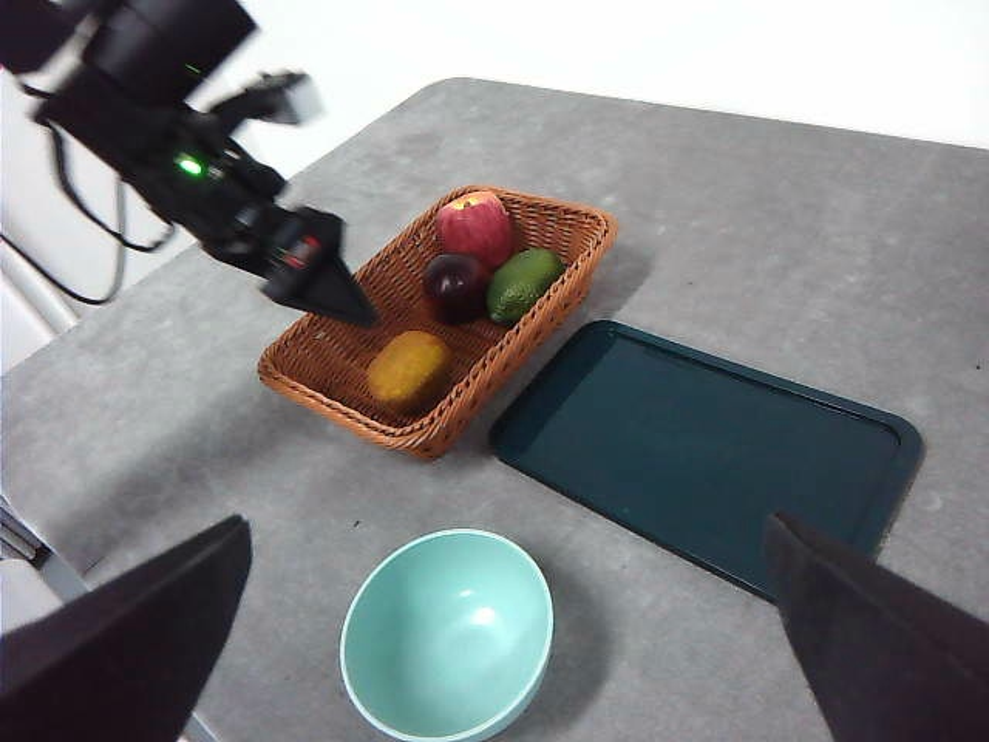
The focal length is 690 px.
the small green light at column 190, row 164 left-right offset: 18.0 centimeters to the left
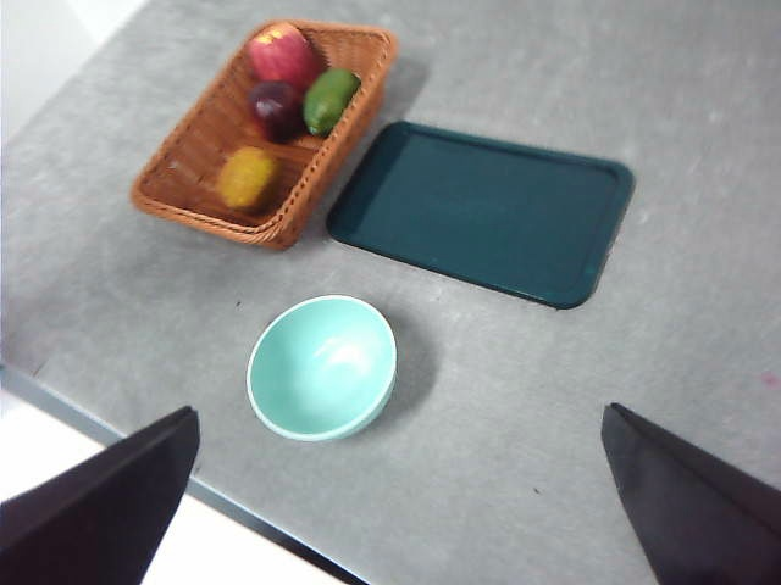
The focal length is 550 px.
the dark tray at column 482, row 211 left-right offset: 7.9 centimeters to the right
